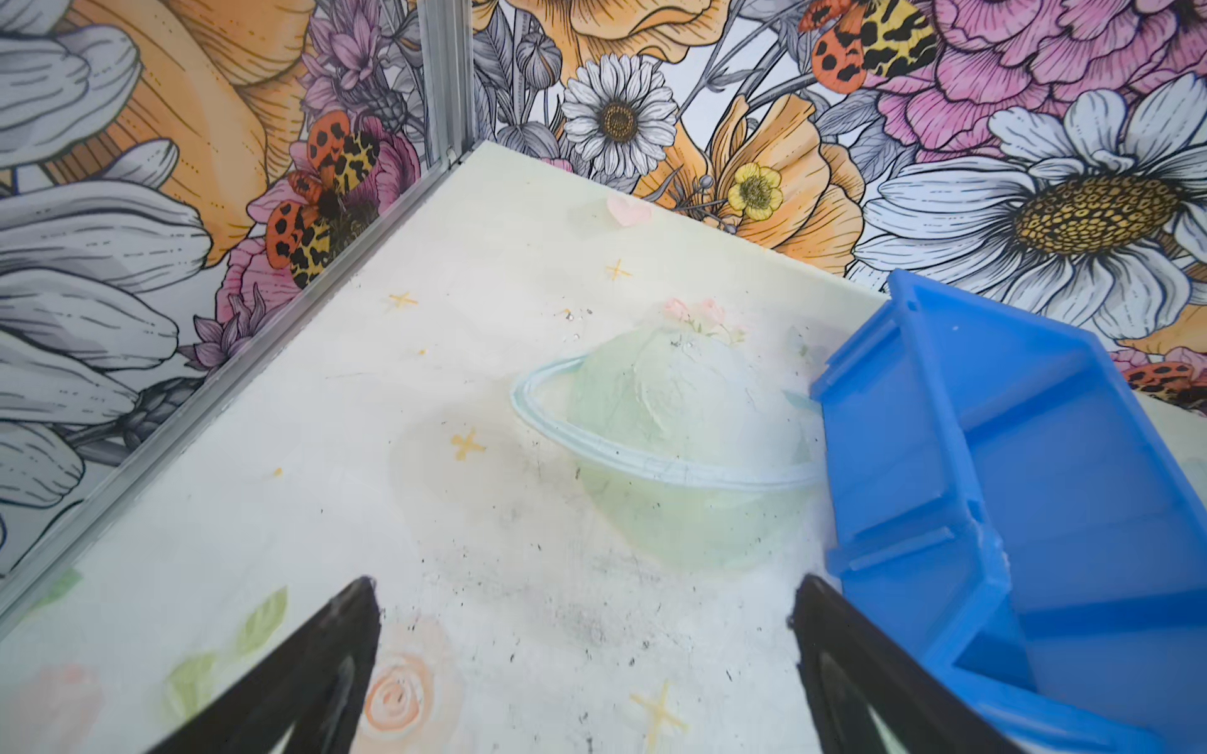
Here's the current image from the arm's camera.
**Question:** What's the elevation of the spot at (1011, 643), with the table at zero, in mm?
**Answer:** Its height is 0 mm.

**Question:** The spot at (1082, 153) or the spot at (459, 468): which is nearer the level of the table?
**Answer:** The spot at (459, 468) is lower.

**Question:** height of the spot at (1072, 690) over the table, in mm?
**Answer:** Its height is 19 mm.

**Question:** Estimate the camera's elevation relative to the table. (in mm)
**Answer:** It's 280 mm up.

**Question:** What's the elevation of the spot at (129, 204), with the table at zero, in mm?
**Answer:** It's 90 mm up.

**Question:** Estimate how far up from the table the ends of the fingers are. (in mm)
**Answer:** The drop is 175 mm.

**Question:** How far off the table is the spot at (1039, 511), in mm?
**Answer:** It's 37 mm up.

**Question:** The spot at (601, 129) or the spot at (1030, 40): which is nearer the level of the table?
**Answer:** The spot at (601, 129) is lower.

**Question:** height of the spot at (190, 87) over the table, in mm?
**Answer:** Its height is 127 mm.

